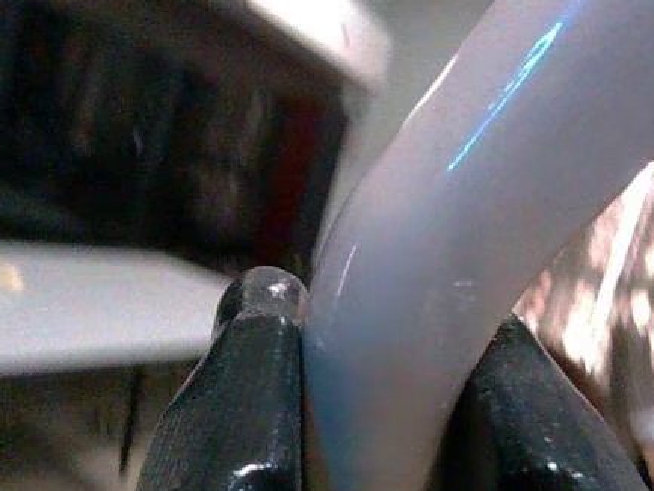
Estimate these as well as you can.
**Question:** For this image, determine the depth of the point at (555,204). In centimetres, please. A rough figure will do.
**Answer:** Depth: 6 centimetres.

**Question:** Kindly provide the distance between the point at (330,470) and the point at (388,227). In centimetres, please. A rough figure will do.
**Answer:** They're about 3 centimetres apart.

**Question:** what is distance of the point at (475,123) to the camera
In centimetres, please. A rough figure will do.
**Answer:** That's 6 centimetres.

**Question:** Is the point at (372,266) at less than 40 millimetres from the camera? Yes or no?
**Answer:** no

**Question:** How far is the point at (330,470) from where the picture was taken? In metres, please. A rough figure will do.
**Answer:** Maybe 0.07 metres.

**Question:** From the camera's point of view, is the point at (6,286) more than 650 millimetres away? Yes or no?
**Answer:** yes

